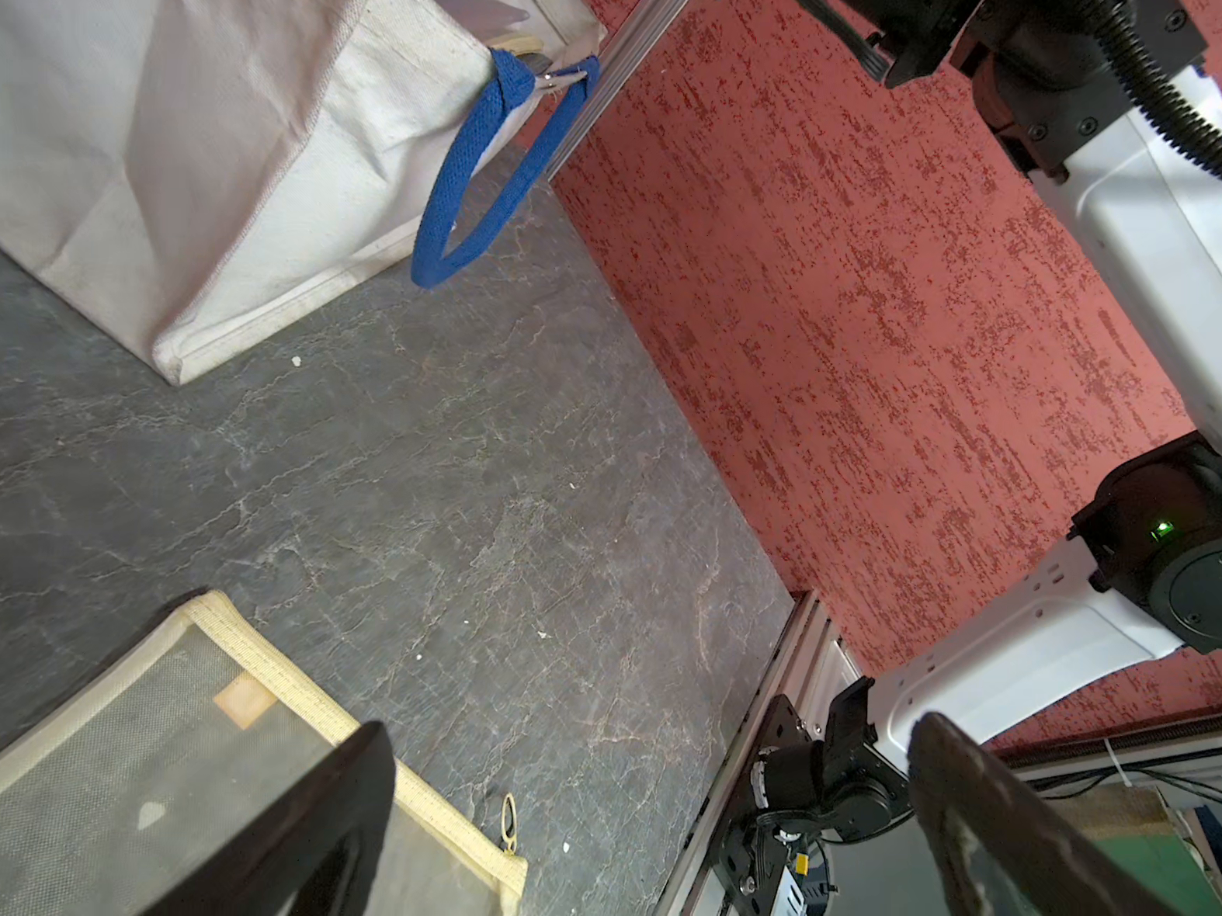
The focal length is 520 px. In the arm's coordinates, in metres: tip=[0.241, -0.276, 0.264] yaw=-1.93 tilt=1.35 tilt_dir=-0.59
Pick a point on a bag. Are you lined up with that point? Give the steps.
Bag: pixel (190, 144)
Going straight down, the gripper lands at: (232, 888)
Error right in the image: about -0.167 m
Error up in the image: about 0.226 m
Image right, in the arm's axes = (cos(yaw), sin(yaw)) = (cos(-1.93), sin(-1.93)) = (-0.352, -0.936)
Image up, in the arm's axes = (-sin(yaw), cos(yaw)) = (0.936, -0.352)
Move = error right * image right + error up * image up = -0.167 * (-0.352, -0.936) + 0.226 * (0.936, -0.352) = (0.270, 0.077) m
Goal = tip + move = (0.241, -0.276) + (0.270, 0.077) = (0.511, -0.199) m
Distance to move = sqrt(0.270^2 + 0.077^2) = 0.281 m
Lined up (within 0.02 m)? 0.281 >= 0.02, so no
